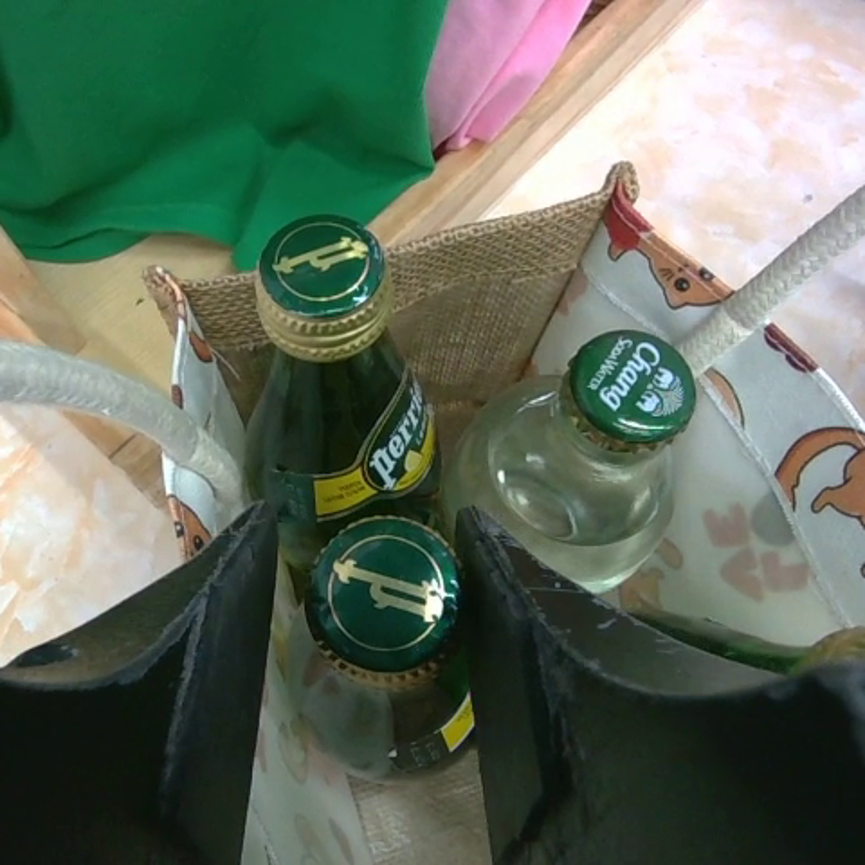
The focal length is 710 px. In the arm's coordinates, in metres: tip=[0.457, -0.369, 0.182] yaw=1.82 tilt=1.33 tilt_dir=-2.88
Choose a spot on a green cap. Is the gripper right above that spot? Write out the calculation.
Green cap: pixel (382, 590)
Going straight down, the gripper lands at: (389, 648)
Gap right in the image ≈ 0.005 m
Gap up in the image ≈ -0.022 m (measured in the arm's xy plane; from this camera angle, the point appears above the landing spot)
Image right, in the arm's axes = (cos(yaw), sin(yaw)) = (cos(1.82), sin(1.82)) = (-0.247, 0.969)
Image up, in the arm's axes = (-sin(yaw), cos(yaw)) = (-0.969, -0.247)
Move = gap right * image right + gap up * image up = 0.005 * (-0.247, 0.969) + (-0.022) * (-0.969, -0.247) = (0.020, 0.010) m
Target = tip + move = (0.457, -0.369) + (0.020, 0.010) = (0.477, -0.359) m
Length of the move = sqrt(0.020^2 + 0.010^2) = 0.022 m
Lined up (within 0.02 m)? 0.022 >= 0.02, so no
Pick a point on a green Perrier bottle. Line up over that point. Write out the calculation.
Green Perrier bottle: pixel (343, 440)
Going straight down, the gripper lands at: (389, 648)
Gap right in the image ≈ -0.007 m
Gap up in the image ≈ 0.029 m
Image right, in the arm's axes = (cos(yaw), sin(yaw)) = (cos(1.82), sin(1.82)) = (-0.247, 0.969)
Image up, in the arm's axes = (-sin(yaw), cos(yaw)) = (-0.969, -0.247)
Move = gap right * image right + gap up * image up = -0.007 * (-0.247, 0.969) + 0.029 * (-0.969, -0.247) = (-0.026, -0.014) m
Target = tip + move = (0.457, -0.369) + (-0.026, -0.014) = (0.431, -0.383) m
Length of the move = sqrt((-0.026)^2 + (-0.014)^2) = 0.030 m
Already lined up (within 0.02 m)? 0.030 >= 0.02, so no
